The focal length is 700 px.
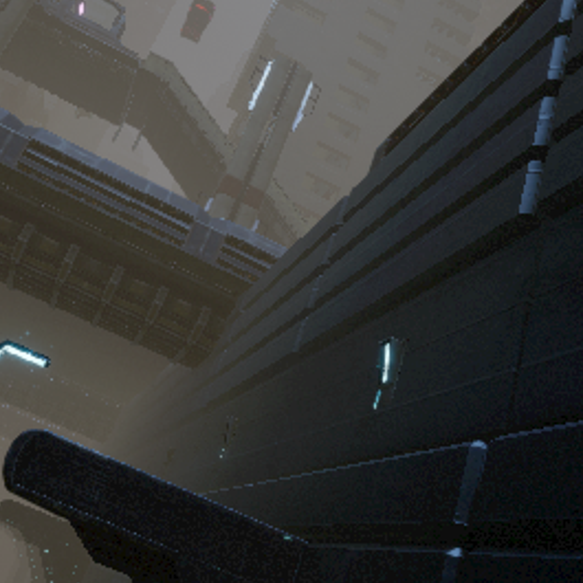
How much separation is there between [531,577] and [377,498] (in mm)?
2554

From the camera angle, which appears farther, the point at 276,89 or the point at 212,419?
the point at 276,89

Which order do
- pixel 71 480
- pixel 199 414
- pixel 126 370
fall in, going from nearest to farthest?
pixel 71 480
pixel 199 414
pixel 126 370

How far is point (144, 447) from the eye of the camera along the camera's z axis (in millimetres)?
25148

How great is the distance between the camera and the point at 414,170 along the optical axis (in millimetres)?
11012

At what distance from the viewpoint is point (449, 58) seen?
2516 inches

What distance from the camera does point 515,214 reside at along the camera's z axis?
7.50 metres

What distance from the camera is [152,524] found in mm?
7735

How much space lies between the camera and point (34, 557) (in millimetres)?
33714

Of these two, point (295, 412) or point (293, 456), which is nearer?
point (293, 456)

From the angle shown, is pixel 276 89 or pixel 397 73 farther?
pixel 397 73

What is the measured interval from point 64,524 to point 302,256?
14.6 meters

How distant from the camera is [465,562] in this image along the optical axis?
5.90 metres

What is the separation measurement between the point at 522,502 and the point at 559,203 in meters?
2.99

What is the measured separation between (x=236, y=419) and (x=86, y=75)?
91.1 feet

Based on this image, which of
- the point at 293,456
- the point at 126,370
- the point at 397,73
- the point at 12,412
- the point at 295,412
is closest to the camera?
the point at 293,456

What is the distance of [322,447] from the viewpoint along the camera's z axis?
998 cm

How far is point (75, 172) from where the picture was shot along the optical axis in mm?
18836

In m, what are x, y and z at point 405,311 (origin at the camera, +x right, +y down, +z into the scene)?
(1.46, 0.26, 9.48)

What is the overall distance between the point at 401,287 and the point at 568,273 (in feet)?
9.95

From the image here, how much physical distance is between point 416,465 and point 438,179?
463 centimetres

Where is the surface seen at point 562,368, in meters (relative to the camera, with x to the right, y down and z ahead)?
(2.19, 0.63, 6.07)

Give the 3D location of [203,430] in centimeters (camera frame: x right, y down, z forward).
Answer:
(-229, 349, 1762)
